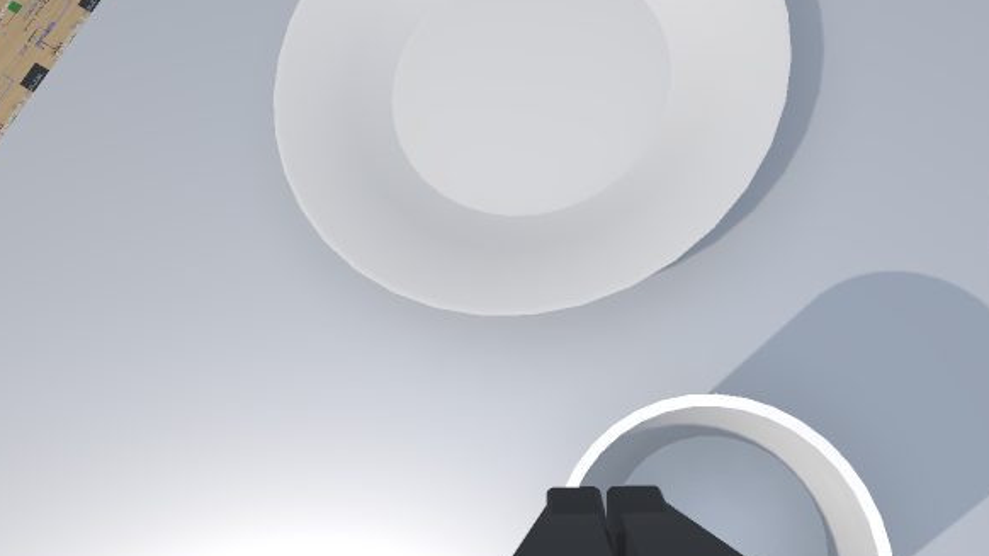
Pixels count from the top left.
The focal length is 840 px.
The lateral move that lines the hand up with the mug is 68 millimeters to the right.
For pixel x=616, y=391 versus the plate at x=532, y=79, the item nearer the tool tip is pixel x=616, y=391.
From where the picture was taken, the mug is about 294 millimeters away.
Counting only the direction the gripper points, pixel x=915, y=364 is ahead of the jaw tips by 174 millimeters.
